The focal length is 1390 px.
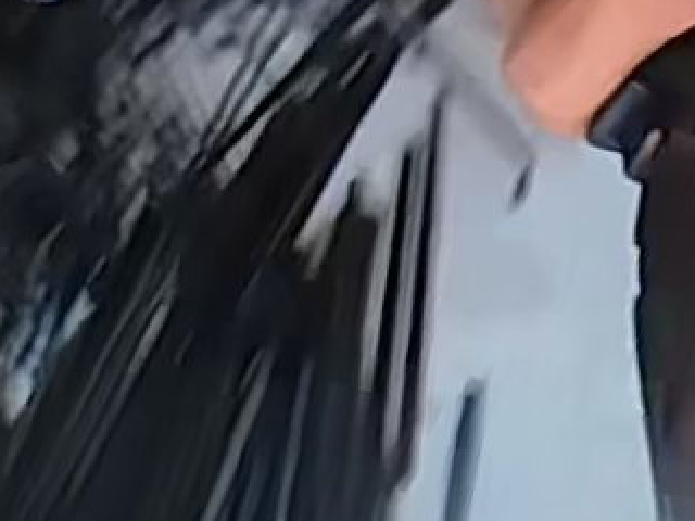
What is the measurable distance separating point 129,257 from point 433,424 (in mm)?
87

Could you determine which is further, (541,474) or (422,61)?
(422,61)

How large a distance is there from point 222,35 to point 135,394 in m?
0.097

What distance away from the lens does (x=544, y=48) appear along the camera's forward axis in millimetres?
248

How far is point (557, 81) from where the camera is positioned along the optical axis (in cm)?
24.7

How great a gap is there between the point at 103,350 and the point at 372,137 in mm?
83

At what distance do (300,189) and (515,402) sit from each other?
3.00 inches

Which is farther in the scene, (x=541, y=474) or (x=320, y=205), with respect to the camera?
(x=320, y=205)

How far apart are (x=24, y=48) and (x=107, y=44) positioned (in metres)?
0.021

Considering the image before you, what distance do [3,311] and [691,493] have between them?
0.186 metres

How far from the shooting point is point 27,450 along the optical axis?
32.9cm

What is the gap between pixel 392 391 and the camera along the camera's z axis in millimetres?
322

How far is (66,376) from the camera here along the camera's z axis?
1.099ft

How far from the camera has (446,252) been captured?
0.335 m

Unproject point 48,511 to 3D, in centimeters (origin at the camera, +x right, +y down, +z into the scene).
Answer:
(-6.8, 5.7, 31.8)

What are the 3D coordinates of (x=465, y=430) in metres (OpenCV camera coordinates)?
(0.027, 0.039, 0.316)

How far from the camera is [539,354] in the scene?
1.044 feet

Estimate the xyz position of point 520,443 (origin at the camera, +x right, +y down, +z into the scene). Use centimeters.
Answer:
(3.9, 4.1, 31.2)

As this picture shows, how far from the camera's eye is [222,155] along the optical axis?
353 millimetres

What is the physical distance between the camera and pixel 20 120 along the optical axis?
36.0 cm
